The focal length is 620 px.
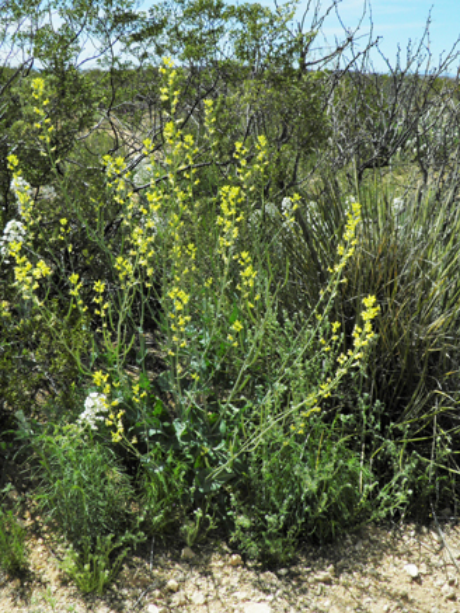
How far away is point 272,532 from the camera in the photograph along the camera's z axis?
8.61 feet

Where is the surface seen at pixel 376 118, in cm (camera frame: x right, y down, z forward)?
(157, -201, 662)

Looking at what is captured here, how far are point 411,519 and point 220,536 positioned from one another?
93 cm

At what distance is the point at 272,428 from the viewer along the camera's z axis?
2.78 meters

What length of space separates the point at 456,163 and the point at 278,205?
4.26 feet

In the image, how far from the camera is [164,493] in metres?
2.69

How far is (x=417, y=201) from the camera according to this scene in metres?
3.70

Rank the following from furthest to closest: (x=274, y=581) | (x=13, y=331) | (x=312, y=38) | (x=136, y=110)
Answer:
(x=136, y=110), (x=312, y=38), (x=13, y=331), (x=274, y=581)

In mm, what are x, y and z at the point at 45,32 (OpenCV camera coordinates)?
(-1243, -1844, 4086)

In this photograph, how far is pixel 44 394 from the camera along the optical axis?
11.3ft

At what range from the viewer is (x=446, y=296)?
3335 millimetres

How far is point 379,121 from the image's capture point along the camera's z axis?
19.5 ft

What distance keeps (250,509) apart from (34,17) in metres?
3.82

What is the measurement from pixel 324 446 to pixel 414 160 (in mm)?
3505

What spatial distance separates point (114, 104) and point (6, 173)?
117cm

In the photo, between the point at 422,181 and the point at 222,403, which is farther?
the point at 422,181

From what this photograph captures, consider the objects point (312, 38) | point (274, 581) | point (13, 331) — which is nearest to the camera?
point (274, 581)

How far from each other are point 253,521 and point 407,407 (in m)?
0.96

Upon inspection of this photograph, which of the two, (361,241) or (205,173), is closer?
(361,241)

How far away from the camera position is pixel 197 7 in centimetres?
500

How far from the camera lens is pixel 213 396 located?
3065 millimetres

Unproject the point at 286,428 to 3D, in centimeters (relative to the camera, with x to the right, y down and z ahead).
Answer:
(28, 60, 311)

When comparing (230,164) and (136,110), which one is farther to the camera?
(136,110)
